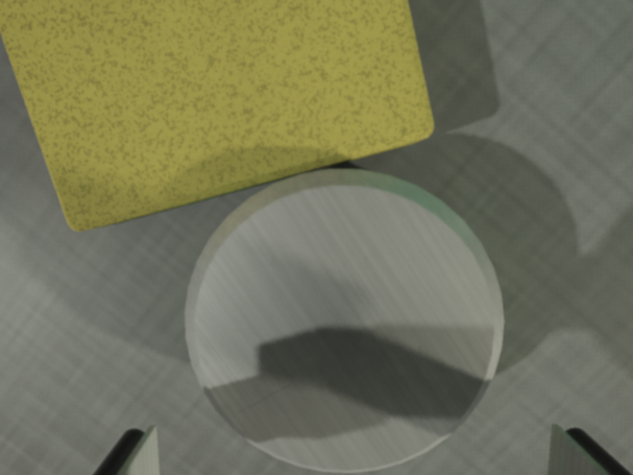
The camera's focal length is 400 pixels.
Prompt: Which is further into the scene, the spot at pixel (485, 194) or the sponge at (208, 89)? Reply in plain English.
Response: The spot at pixel (485, 194) is further away.

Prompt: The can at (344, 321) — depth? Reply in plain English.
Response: Roughly 10.1cm.

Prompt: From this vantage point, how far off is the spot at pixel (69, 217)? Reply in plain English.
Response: I'd say 11.0cm.

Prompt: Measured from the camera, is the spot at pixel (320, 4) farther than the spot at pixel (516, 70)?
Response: no

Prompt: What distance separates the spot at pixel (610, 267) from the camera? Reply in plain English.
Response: Somewhere near 13.2cm.

